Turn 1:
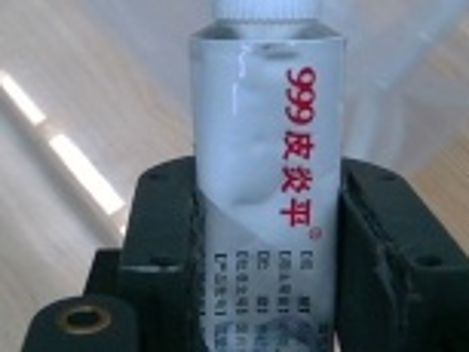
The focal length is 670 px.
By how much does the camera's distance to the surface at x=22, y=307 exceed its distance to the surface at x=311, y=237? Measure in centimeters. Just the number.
18.3
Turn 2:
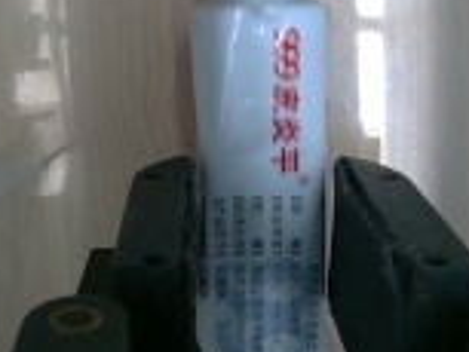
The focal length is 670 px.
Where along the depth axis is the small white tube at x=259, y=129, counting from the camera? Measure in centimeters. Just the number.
8.8
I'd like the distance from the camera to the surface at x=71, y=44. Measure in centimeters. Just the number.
11.9
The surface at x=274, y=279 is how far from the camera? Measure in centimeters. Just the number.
9.1
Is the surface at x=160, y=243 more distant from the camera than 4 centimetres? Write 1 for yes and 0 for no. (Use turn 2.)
1
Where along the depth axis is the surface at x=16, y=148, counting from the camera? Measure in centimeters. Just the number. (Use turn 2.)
12.2
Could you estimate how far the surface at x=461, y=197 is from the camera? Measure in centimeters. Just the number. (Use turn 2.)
12.8
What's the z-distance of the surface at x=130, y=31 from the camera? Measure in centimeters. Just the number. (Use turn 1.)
34.0
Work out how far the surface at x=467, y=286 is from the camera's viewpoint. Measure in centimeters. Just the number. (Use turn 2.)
7.4
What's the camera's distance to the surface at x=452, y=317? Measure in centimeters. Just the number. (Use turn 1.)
7.5
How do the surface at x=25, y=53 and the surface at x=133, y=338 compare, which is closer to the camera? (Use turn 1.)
surface at x=133, y=338
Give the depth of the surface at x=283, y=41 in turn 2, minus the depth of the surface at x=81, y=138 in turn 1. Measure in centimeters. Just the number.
-22.4
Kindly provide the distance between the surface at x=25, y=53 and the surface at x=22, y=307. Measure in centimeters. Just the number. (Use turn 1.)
12.9
